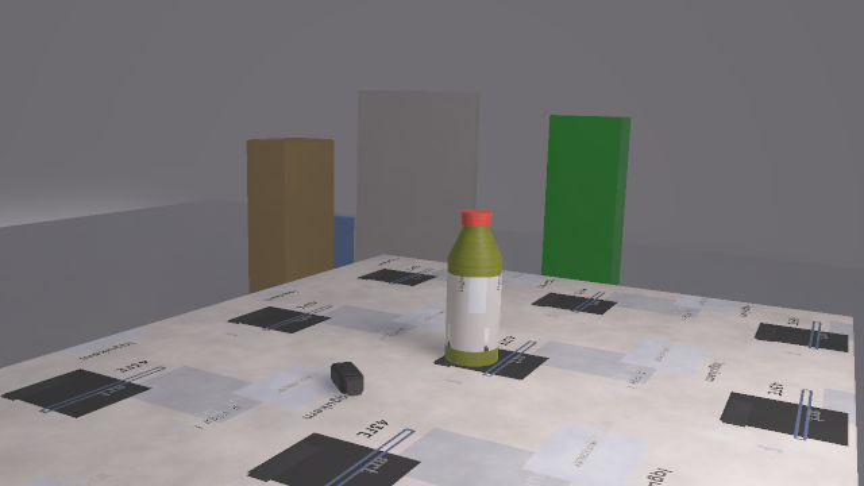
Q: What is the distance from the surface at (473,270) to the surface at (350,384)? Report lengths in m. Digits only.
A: 0.166
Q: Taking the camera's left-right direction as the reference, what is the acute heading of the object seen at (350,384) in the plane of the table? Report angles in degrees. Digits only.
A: 69
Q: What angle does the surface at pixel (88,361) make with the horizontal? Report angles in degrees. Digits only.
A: 0
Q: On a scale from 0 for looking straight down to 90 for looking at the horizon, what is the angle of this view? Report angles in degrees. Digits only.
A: 80
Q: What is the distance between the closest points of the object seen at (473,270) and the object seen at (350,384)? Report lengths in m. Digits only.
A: 0.107
